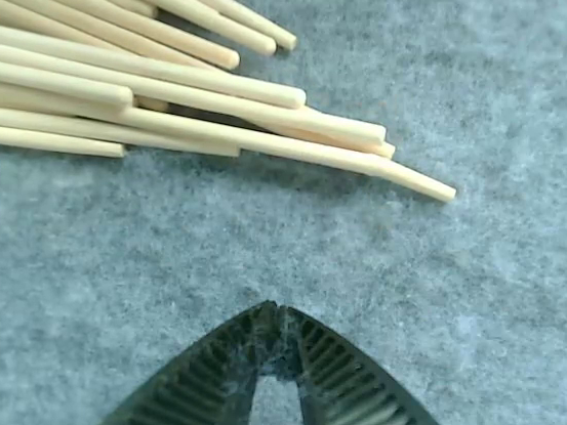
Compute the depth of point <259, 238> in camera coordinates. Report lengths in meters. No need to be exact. 0.14 m.
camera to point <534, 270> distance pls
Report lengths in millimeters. 133 mm.
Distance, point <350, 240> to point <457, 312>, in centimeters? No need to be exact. 4 cm.
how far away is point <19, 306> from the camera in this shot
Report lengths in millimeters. 143 mm.
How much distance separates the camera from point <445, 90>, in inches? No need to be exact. 6 in.
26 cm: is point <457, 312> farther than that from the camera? Nope.
